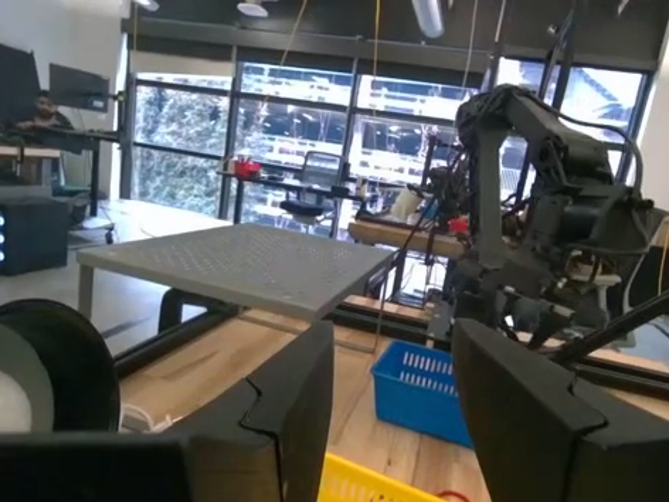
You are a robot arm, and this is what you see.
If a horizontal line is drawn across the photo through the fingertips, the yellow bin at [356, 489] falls below it.
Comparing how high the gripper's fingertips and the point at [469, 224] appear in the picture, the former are lower.
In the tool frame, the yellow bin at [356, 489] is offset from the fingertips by 11 millimeters to the left, 208 millimeters down and 152 millimeters forward.
